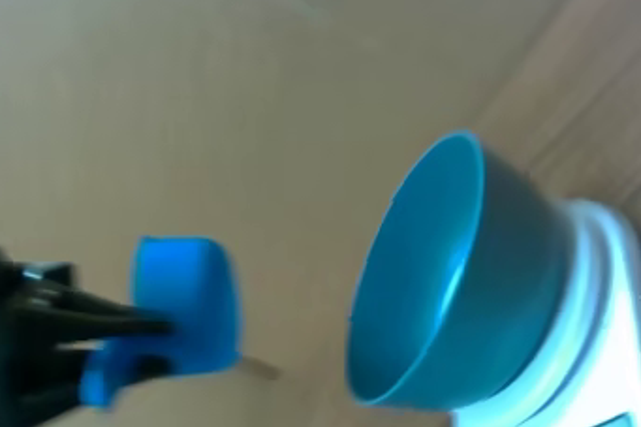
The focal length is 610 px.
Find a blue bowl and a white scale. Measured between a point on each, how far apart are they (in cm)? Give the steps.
Blue bowl: at (465, 269), depth ≈ 28.6 cm
White scale: at (578, 418), depth ≈ 28.2 cm
Difference in the image plane ≈ 8.6 cm
Depth difference = 28.6 - 28.2 = 0.4 cm
Straight-line distance = sqrt(difference in the image plane^2 + depth difference^2) = sqrt(8.6^2 + 0.4^2) = 8.6 cm
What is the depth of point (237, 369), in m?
1.143
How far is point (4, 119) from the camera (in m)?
0.783
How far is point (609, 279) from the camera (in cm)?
30.1
